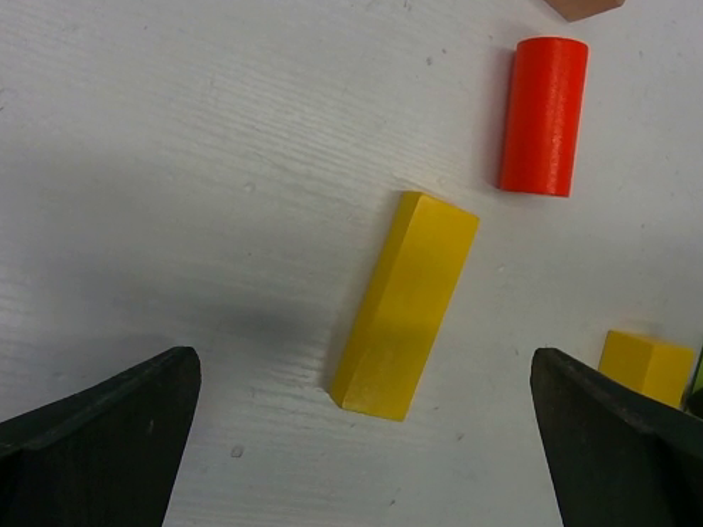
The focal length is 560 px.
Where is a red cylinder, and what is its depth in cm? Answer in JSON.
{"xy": [548, 64], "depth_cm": 18.1}
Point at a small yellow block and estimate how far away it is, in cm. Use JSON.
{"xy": [654, 368], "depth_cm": 22.1}
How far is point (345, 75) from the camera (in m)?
0.171
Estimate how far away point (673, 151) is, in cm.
23.4
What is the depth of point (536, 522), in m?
0.244
